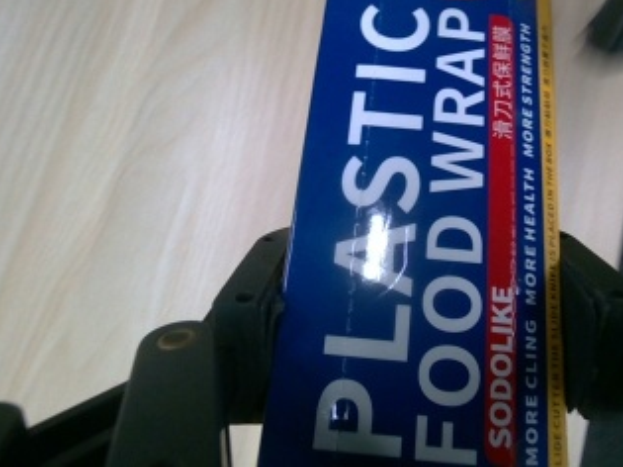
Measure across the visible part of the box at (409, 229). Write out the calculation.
Actual span ≈ 5.5 cm
Edges: (293, 229), (556, 229)
Span in the image = 556 − 293 = 263 px
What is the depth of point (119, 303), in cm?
19.6
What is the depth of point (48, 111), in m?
0.197
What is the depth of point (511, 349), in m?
0.082
